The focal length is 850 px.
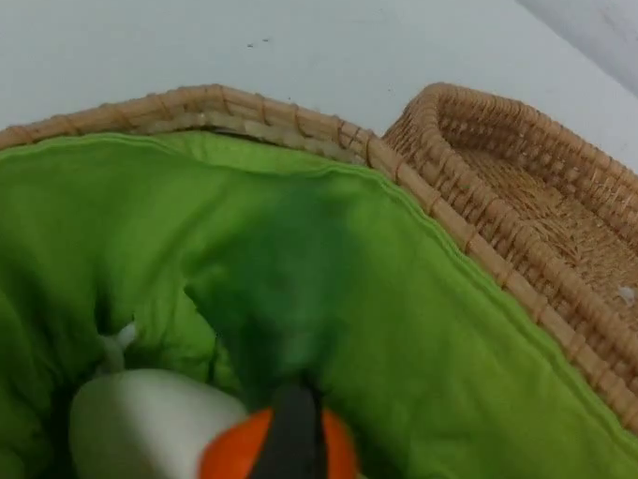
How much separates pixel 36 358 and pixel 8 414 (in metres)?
0.019

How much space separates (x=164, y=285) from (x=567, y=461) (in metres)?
0.128

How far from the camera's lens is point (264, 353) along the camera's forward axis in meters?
0.272

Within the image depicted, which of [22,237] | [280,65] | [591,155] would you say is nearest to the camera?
[22,237]

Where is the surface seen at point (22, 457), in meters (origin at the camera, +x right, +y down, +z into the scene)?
(-0.090, 0.066, 0.251)

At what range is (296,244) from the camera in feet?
0.837

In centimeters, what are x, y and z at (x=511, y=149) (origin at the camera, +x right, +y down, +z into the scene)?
(8.2, -3.9, 37.9)

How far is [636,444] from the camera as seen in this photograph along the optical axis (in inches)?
7.98

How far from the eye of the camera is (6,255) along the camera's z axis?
229 millimetres

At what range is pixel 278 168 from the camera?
0.808 ft

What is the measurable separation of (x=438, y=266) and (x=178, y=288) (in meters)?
0.085

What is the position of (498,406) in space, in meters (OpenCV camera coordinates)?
(0.048, 0.045, 0.235)

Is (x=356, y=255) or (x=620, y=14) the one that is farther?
(x=620, y=14)

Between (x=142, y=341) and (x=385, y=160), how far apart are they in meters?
0.100

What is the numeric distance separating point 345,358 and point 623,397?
0.086 m

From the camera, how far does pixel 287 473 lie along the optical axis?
0.296ft

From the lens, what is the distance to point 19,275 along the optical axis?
9.28 inches

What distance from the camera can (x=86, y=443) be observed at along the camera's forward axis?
25.0cm

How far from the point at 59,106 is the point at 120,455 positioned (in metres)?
0.230

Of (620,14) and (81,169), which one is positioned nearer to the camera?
(81,169)

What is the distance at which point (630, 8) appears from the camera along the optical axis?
522 mm

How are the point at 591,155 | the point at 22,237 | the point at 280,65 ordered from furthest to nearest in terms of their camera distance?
1. the point at 280,65
2. the point at 591,155
3. the point at 22,237

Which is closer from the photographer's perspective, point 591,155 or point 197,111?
point 197,111
